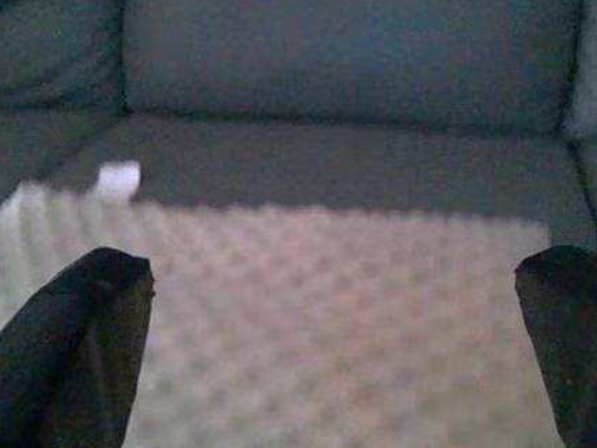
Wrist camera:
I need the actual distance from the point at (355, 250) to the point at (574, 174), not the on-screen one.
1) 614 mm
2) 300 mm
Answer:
2) 300 mm
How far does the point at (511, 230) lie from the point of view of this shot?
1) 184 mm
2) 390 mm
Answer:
2) 390 mm
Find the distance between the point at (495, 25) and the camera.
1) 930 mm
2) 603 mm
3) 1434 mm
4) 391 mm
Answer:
2) 603 mm
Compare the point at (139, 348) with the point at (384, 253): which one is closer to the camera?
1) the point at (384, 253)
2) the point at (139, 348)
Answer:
2) the point at (139, 348)
